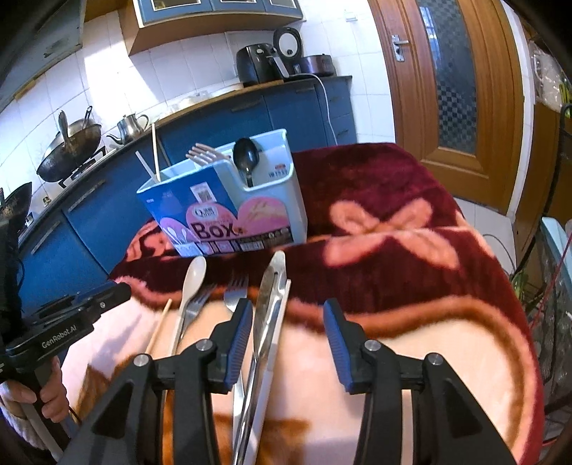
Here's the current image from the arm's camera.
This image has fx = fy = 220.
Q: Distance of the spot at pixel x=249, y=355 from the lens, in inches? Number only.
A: 6.2
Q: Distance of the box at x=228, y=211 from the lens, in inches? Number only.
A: 8.4
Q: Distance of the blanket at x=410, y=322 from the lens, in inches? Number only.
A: 5.6
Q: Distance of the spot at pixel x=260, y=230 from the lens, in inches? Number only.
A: 9.2
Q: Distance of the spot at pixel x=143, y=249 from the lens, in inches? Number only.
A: 14.1
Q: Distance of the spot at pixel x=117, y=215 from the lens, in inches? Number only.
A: 20.4
